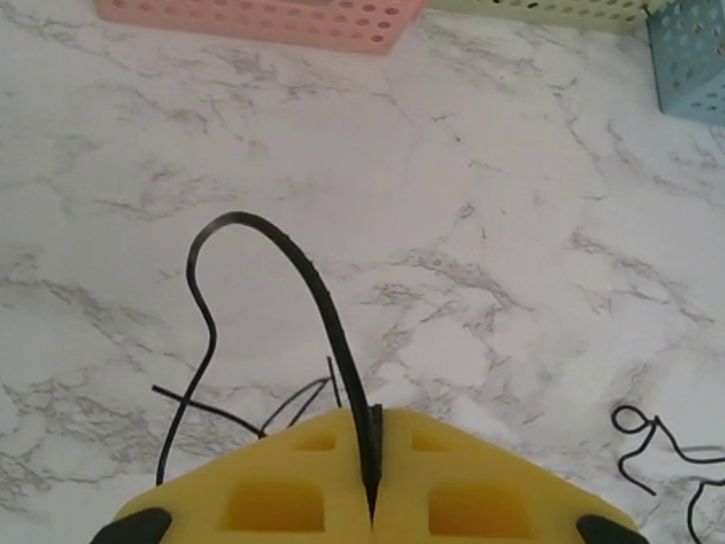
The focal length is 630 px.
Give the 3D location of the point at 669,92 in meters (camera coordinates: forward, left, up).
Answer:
(0.490, -0.244, 0.143)

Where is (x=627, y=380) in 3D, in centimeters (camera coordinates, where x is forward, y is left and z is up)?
(42.1, -17.8, -7.3)

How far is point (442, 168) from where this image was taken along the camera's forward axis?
427 millimetres

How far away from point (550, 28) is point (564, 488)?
1.611 feet

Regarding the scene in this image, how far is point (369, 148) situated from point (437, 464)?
0.357 meters

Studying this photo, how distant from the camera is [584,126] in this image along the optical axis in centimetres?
47.2

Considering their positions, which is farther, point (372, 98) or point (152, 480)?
point (372, 98)

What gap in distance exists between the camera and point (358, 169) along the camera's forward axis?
0.410m

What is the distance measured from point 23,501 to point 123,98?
9.02 inches

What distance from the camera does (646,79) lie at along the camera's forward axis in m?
0.505

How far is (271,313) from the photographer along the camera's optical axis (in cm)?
36.8

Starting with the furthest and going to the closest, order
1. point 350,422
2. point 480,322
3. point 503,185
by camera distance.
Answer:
point 503,185
point 480,322
point 350,422

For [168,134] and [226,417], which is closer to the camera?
[226,417]

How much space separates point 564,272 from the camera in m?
0.431

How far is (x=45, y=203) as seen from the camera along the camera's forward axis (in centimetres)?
35.0

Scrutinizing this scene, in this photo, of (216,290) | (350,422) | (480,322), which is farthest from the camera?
(480,322)

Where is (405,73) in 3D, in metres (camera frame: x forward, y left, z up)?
(0.441, -0.030, 0.141)

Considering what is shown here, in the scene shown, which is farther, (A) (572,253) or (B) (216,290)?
(A) (572,253)

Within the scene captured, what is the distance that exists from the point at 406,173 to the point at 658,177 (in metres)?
0.208

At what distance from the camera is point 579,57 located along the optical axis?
49.1 cm

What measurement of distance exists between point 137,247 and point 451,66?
0.837 ft

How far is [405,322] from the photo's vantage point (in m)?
0.389

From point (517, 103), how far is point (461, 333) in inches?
7.24
